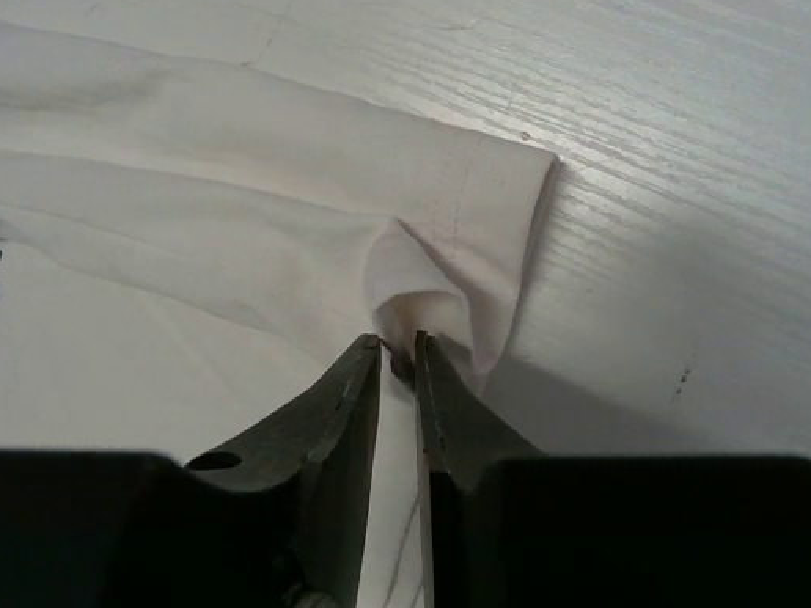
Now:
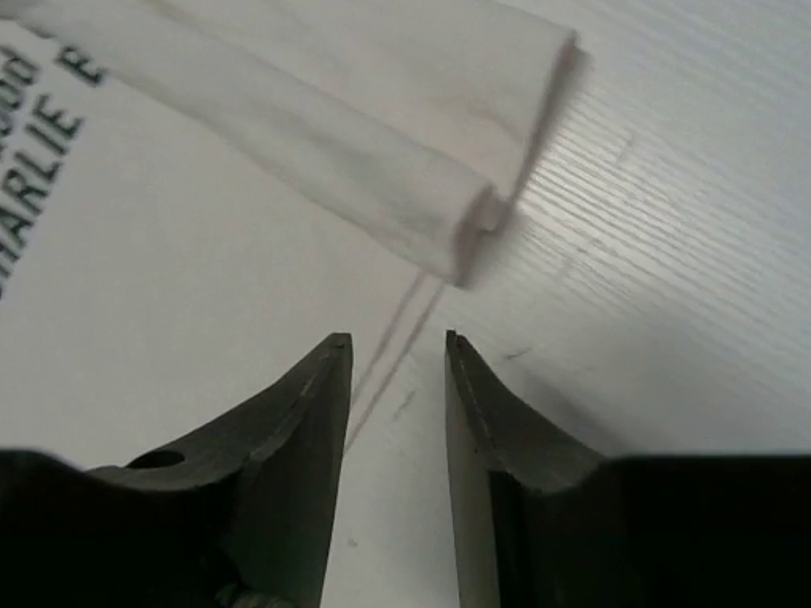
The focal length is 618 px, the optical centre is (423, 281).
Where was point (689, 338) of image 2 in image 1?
out of view
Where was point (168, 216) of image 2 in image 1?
hidden
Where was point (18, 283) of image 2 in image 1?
out of view
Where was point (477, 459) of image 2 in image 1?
on the gripper
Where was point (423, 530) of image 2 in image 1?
out of view
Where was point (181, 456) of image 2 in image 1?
on the gripper
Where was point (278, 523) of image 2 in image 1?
on the gripper
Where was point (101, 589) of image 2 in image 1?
on the gripper
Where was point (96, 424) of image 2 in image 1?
out of view
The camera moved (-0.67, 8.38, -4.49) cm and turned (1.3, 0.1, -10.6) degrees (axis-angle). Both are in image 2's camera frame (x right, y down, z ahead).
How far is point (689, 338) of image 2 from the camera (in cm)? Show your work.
Same point in image 1: out of view, so can't triangulate
Estimated depth: about 18.8 cm
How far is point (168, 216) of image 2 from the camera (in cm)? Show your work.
Same point in image 1: hidden, so can't triangulate
Estimated depth: about 25.5 cm
